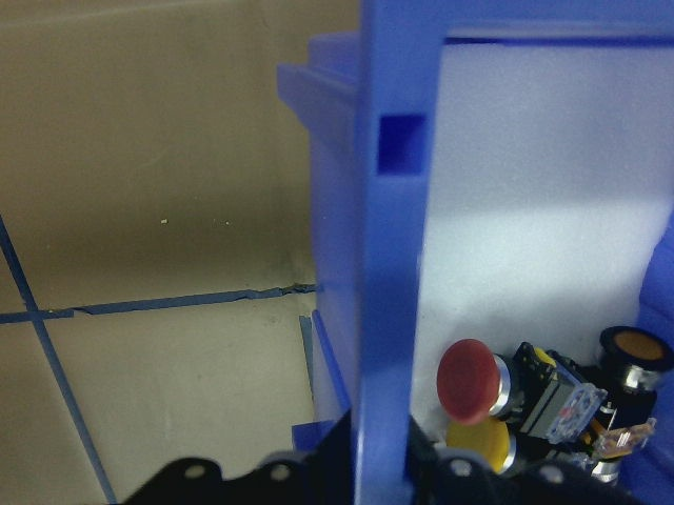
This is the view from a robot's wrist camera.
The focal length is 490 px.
Input: depth from camera for the spot at pixel (650, 104)
(a) 8.0 cm
(b) 26.0 cm
(c) 47.0 cm
(d) 14.4 cm
Output: (b)
Input: the depth at the spot at pixel (499, 139)?
(a) 86.2 cm
(b) 25.3 cm
(c) 46.7 cm
Output: (b)
Input: Depth reading at the spot at pixel (304, 211)?
(a) 69.7 cm
(b) 23.2 cm
(c) 13.4 cm
(d) 40.2 cm
Output: (d)
Input: In three-dimensional space, how far apart are the spot at pixel (61, 368) and the spot at pixel (344, 484)?
(a) 44.3 cm
(b) 83.0 cm
Output: (a)
